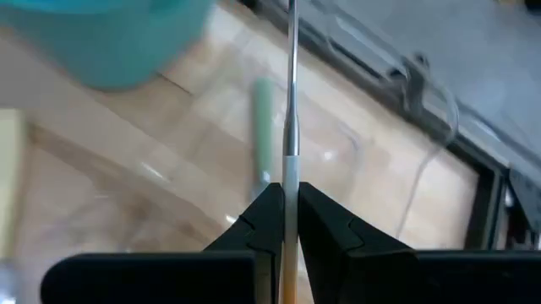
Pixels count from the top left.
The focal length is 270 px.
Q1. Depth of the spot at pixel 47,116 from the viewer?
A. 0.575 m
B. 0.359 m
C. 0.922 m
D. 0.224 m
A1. D

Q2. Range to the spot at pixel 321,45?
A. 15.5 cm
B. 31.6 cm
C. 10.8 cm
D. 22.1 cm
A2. B

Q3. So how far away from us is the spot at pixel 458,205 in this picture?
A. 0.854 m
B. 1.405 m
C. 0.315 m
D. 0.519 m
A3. C

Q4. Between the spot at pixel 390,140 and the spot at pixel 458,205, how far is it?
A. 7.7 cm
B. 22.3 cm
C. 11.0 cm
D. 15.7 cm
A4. C

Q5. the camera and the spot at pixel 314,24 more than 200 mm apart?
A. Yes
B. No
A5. A

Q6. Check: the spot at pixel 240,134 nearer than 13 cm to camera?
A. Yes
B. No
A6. B

